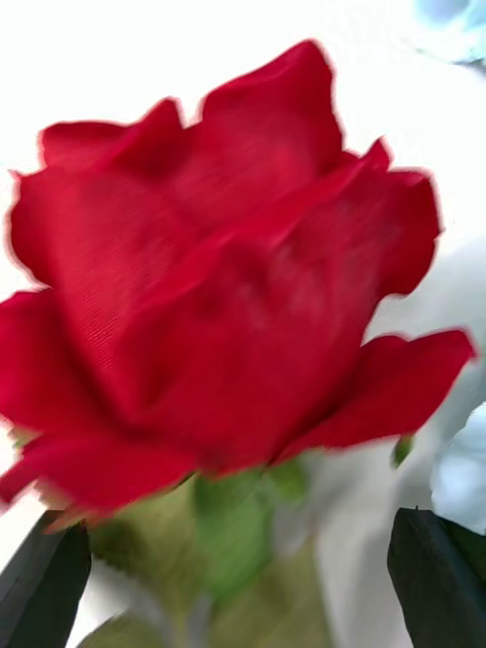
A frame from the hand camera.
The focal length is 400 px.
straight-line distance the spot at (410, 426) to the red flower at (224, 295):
0.036 m
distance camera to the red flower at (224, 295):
0.051 m
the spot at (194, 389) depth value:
0.055 m
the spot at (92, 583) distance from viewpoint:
0.109 m
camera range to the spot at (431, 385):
0.062 m
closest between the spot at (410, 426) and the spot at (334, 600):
the spot at (410, 426)
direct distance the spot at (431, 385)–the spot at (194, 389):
0.037 m
